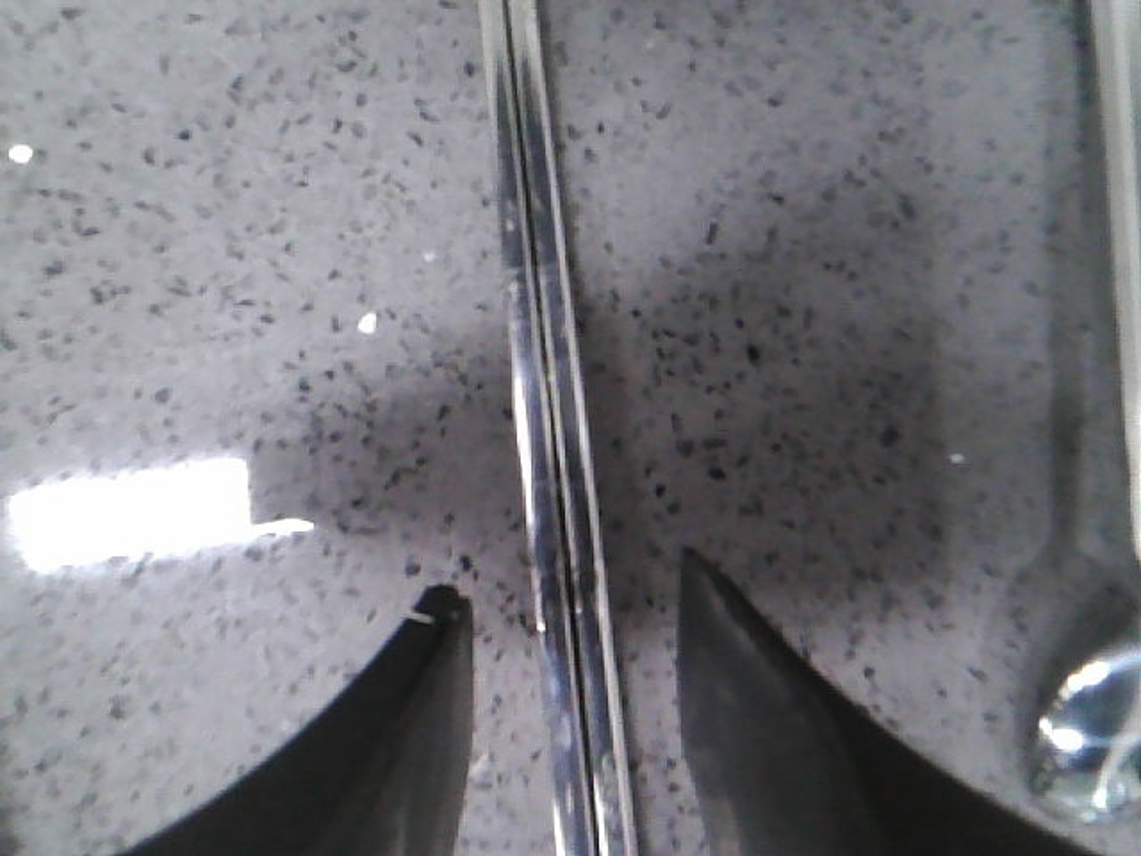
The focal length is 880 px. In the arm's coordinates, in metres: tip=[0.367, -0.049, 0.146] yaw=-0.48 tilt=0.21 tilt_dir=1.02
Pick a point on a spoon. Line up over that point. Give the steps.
Spoon: pixel (1088, 739)
Where the gripper would land: (582, 570)
Gap right in the picture ≈ 0.090 m
Gap up in the picture ≈ -0.036 m
Picture right, in the arm's axes = (cos(yaw), sin(yaw)) = (cos(-0.48), sin(-0.48)) = (0.887, -0.462)
Picture up, in the arm's axes = (-sin(yaw), cos(yaw)) = (0.462, 0.887)
Move = gap right × picture right + gap up × picture up = 0.090 × (0.887, -0.462) + (-0.036) × (0.462, 0.887) = (0.063, -0.074) m
New position = tip + move = (0.367, -0.049) + (0.063, -0.074) = (0.430, -0.123) m
Distance to move = √(0.063² + (-0.074)²) = 0.097 m
Lined up before moving (within 0.02 m)? 0.097 ≥ 0.02, so no
